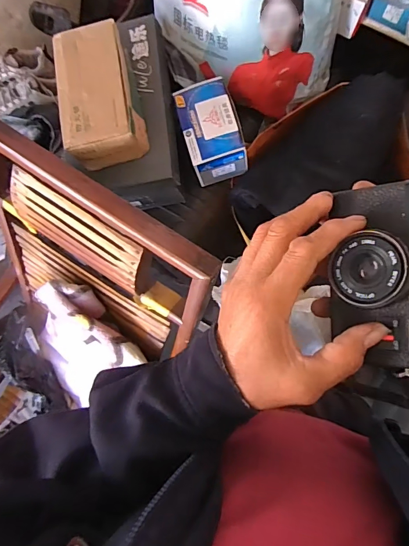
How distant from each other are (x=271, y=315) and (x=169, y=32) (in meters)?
0.61

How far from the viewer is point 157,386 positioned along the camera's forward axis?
0.29 m

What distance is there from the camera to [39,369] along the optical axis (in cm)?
91.9

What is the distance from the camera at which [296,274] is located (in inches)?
9.75

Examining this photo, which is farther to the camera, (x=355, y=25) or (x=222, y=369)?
(x=355, y=25)

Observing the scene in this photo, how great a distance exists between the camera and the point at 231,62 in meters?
0.61

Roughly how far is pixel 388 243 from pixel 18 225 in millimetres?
651

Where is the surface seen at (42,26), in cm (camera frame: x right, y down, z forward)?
(-39.3, -59.6, 94.2)

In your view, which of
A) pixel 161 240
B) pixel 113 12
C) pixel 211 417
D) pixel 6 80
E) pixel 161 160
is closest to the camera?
pixel 211 417

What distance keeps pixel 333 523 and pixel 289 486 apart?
0.04m

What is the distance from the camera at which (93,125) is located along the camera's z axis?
548mm

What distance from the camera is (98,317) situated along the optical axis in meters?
0.73

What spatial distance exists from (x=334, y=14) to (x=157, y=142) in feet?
1.09

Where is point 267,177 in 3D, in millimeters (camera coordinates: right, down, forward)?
(100, -150, 615)

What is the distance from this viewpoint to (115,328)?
75.0cm

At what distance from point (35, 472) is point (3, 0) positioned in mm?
994

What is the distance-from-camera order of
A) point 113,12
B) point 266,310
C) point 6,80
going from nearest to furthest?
point 266,310, point 6,80, point 113,12

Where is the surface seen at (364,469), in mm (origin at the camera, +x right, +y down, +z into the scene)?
(120, 147, 292)

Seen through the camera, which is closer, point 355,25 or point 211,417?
point 211,417

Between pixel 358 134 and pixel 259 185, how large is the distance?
0.570ft

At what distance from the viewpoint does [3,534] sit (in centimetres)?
23.8

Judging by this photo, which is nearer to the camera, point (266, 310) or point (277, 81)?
point (266, 310)

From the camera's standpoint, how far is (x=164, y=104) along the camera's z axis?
23.79 inches
